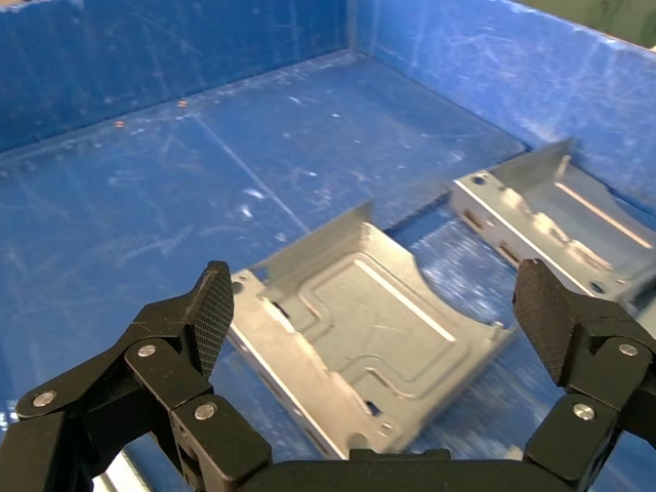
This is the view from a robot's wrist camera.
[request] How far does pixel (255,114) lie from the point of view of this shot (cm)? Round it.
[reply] About 38 centimetres
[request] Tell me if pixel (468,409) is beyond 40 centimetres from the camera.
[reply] No
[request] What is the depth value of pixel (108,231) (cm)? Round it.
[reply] About 28 centimetres
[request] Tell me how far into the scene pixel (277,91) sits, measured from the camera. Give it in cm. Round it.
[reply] About 40 centimetres
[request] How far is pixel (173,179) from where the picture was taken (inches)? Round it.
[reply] About 12 inches
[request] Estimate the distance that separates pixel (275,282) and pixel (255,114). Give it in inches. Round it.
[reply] About 7 inches
